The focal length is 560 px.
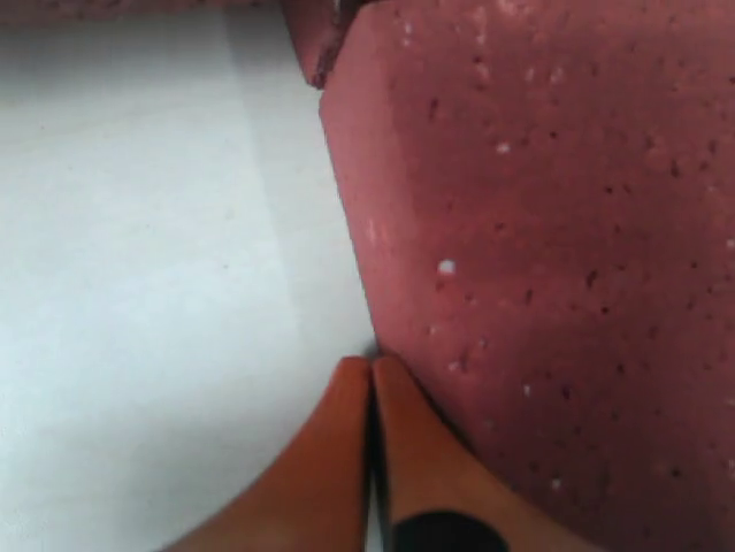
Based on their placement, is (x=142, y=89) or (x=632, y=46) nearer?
(x=632, y=46)

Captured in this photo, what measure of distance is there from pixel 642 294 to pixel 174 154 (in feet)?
0.321

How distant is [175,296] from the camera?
12.3 centimetres

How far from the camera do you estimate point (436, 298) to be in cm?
9.1

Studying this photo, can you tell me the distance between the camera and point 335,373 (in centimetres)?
10.8

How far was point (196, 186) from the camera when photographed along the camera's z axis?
0.126 meters

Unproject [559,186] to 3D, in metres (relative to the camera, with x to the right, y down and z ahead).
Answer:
(0.031, -0.015, 0.092)

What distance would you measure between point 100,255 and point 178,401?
35 mm

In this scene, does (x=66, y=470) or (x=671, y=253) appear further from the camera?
(x=66, y=470)

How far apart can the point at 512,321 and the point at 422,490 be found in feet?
0.102

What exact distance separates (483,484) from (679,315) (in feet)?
0.154

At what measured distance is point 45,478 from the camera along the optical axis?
0.116m

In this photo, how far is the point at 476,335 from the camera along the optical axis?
0.089 meters

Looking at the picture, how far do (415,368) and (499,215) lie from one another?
34 mm

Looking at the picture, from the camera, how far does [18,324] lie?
116 mm

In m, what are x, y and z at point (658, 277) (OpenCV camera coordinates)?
(0.048, 0.000, 0.094)

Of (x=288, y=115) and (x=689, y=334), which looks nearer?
(x=689, y=334)

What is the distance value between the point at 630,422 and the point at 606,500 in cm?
1.3

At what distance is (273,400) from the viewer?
0.417 feet

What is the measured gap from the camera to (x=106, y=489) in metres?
0.118

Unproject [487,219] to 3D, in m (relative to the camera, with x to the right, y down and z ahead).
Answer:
(0.019, -0.009, 0.090)
